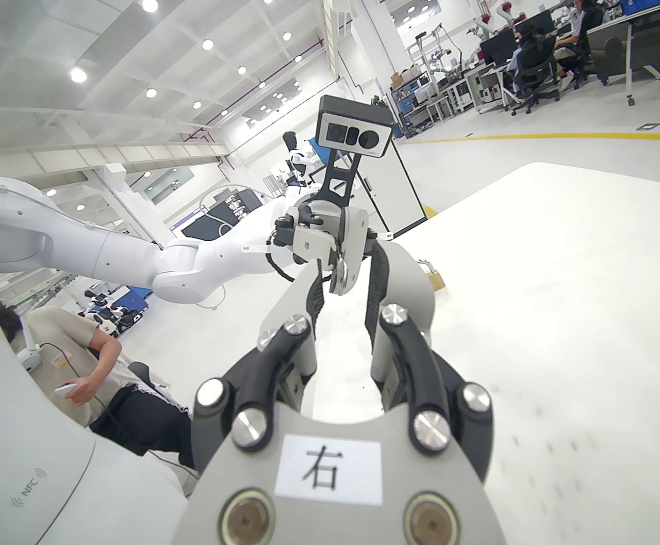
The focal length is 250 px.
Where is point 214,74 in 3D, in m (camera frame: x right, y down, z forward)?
(-2.371, -3.749, 4.645)

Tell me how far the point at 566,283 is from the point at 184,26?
5.133m

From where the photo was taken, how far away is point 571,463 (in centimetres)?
16.5

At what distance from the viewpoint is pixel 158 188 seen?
5894 millimetres

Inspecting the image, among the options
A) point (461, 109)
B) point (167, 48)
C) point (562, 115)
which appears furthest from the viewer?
point (461, 109)

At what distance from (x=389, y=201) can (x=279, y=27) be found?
478.1 cm

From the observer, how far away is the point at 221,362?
89.11 inches

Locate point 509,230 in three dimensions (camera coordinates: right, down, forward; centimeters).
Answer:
(30.5, -5.6, 41.9)

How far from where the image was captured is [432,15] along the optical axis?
512.0cm

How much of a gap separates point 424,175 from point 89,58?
4.709 m

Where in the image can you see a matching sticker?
(327,466)

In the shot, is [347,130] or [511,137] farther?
[511,137]

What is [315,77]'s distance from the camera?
581.3 centimetres

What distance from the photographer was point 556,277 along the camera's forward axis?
29.6cm

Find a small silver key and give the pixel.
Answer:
(341, 273)

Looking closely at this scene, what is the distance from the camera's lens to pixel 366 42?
172.28 inches

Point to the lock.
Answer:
[436, 278]

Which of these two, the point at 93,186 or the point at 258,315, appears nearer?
the point at 258,315

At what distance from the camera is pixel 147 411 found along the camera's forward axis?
2.989 feet

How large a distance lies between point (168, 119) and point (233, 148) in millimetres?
1498
